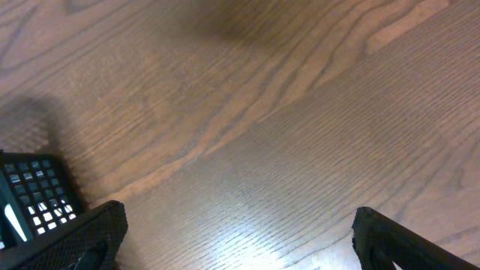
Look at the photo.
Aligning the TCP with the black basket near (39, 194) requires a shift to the left.
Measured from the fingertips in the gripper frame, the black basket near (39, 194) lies 21.5 cm to the left, 9.7 cm down and 13.6 cm forward.
